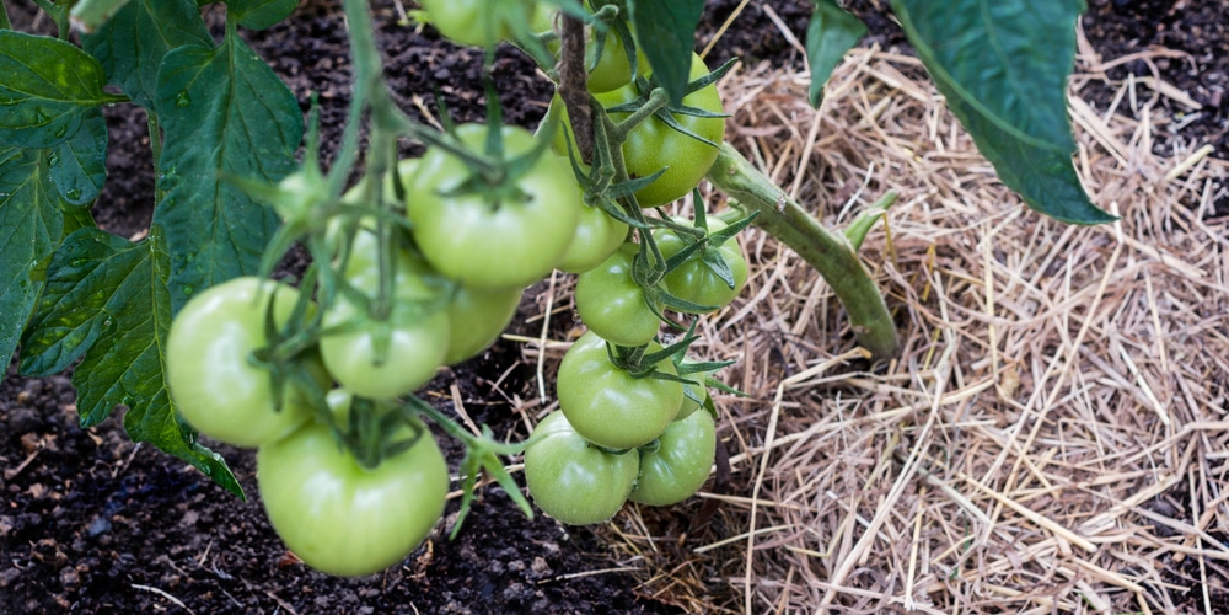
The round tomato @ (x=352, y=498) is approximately 0.06 m in width.
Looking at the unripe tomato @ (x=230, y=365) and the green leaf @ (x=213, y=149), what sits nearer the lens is the unripe tomato.
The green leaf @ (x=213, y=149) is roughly 0.06 m across.
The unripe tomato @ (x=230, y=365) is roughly 0.06 m across.
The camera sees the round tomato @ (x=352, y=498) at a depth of 0.50 m.
